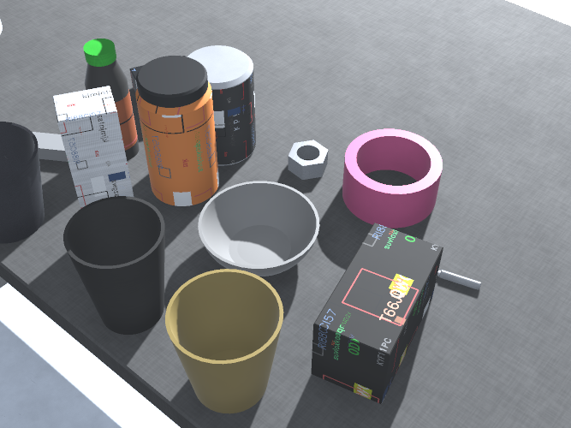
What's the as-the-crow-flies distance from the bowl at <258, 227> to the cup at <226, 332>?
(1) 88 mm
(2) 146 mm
(2)
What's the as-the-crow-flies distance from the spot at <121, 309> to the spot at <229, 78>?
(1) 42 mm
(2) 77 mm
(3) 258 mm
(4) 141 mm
(3)
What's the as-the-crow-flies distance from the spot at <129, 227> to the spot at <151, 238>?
22 mm
